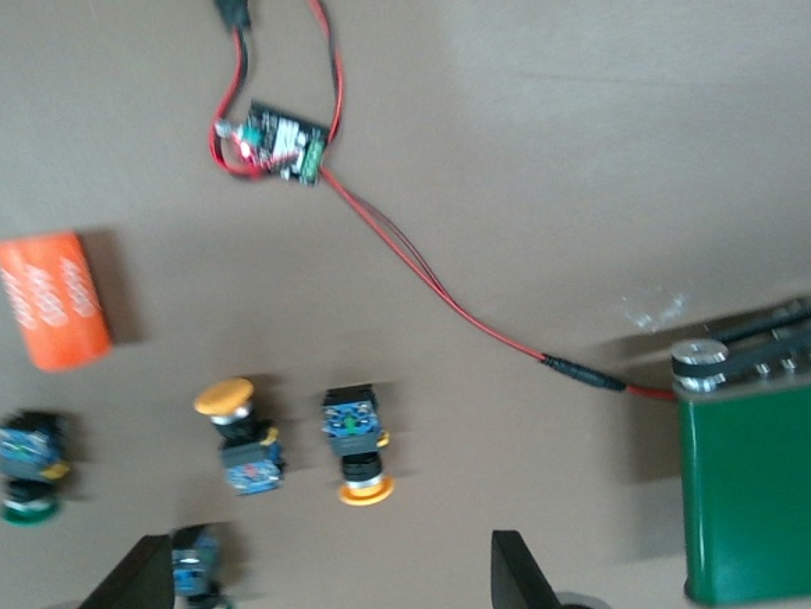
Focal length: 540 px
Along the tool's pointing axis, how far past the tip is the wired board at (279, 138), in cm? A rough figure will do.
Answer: It's 17 cm.
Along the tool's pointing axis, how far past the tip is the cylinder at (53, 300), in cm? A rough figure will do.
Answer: It's 17 cm.
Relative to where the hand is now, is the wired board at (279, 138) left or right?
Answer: Looks like left.
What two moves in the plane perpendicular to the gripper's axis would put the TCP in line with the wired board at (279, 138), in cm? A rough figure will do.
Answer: The gripper should go 4 cm left and 17 cm up.
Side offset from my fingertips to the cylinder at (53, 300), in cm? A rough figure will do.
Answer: 18 cm left.
